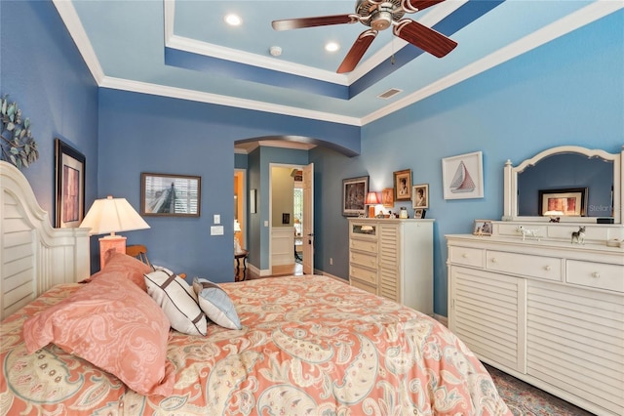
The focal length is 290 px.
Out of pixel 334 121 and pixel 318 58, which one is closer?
pixel 318 58

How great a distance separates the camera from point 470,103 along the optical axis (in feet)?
10.3

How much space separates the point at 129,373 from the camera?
956mm

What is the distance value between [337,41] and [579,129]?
2259mm

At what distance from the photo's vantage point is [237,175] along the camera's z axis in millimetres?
7578

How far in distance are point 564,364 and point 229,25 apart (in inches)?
151

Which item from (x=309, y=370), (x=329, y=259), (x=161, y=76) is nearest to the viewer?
(x=309, y=370)

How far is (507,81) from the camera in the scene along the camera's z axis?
2.79 meters

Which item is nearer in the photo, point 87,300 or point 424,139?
point 87,300

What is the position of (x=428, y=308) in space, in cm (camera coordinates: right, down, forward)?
(141, 121, 354)

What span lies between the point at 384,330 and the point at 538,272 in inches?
58.1

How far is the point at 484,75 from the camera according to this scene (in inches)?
118

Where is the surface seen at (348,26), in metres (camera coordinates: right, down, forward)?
(0.34, -1.71, 2.75)

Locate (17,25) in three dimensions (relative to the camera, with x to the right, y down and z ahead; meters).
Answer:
(-1.49, -0.92, 1.47)

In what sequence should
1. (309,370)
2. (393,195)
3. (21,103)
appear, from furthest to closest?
(393,195) > (21,103) > (309,370)

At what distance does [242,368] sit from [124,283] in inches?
25.4

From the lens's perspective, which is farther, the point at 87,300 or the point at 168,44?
the point at 168,44

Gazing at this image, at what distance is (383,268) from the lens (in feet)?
12.1

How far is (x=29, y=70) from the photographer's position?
1.60 meters

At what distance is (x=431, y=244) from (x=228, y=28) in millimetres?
3224

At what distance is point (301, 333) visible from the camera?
1.39 meters

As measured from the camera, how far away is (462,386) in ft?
4.62

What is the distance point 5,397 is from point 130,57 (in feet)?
9.69
